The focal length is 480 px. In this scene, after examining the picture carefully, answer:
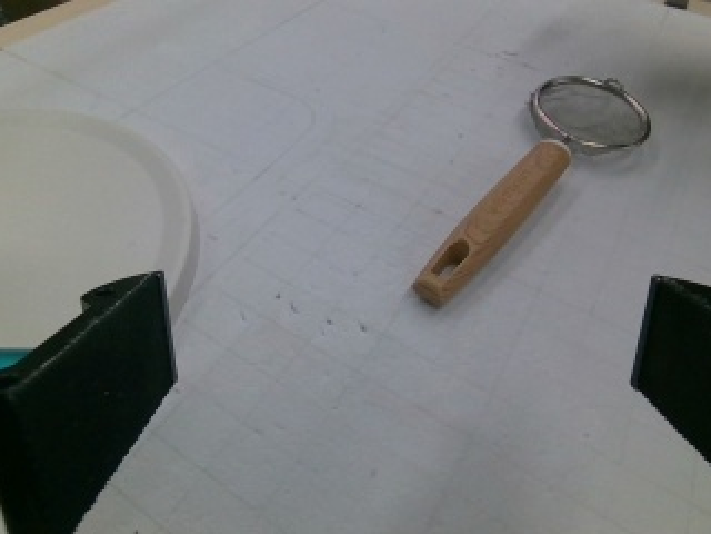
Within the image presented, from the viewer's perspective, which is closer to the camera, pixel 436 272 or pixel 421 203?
pixel 436 272

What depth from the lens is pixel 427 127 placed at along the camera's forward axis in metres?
0.293

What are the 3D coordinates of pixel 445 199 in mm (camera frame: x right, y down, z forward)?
(47, -35, 253)

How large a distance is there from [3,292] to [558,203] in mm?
259

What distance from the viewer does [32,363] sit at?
0.204 ft

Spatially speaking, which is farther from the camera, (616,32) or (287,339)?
(616,32)

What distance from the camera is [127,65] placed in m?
0.321

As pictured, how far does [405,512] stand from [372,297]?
8.6 cm

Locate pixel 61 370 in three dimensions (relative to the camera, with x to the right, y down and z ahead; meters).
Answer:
(-0.039, 0.014, 0.063)

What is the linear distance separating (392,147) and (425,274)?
0.342ft

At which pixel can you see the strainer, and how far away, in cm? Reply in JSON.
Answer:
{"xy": [496, 219], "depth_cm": 21.9}

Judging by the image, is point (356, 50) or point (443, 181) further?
point (356, 50)

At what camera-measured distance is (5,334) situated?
0.177 metres

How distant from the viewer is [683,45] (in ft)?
1.277

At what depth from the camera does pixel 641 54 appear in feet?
1.225

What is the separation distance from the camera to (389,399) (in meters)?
0.179

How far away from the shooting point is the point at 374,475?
0.530ft

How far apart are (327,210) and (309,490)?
13.2 cm
